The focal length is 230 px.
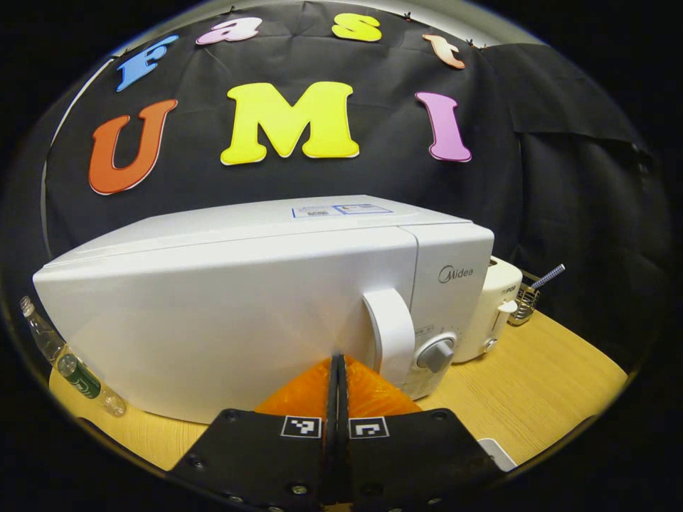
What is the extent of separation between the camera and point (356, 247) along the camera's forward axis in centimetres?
10.8

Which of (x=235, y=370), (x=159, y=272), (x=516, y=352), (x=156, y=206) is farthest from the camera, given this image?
(x=156, y=206)

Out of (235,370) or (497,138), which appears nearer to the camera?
(235,370)

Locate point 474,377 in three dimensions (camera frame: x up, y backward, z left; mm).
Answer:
(-193, -237, -187)

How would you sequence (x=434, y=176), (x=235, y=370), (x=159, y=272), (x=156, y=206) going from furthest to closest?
(x=434, y=176), (x=156, y=206), (x=235, y=370), (x=159, y=272)

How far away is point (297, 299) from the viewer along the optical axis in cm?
10.8

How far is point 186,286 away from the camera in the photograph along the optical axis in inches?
3.51

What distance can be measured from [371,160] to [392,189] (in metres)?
0.103

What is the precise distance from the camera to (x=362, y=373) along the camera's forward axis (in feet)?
0.355

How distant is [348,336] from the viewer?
0.125 m

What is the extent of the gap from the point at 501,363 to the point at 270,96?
80.7cm

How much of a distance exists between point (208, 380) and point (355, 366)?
0.329 ft

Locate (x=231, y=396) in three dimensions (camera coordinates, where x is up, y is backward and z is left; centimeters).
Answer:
(-11.5, -12.1, 8.0)

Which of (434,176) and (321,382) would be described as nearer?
(321,382)

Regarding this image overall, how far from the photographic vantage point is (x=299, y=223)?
13.7 centimetres

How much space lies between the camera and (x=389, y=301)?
0.115 meters

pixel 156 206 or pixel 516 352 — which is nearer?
pixel 516 352

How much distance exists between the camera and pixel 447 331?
15.3 cm

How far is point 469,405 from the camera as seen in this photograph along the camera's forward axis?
7.50 inches

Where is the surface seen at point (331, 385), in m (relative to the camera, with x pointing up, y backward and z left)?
(-0.075, -0.099, 0.005)

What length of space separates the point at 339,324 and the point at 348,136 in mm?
552

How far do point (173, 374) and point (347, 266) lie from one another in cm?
14.6
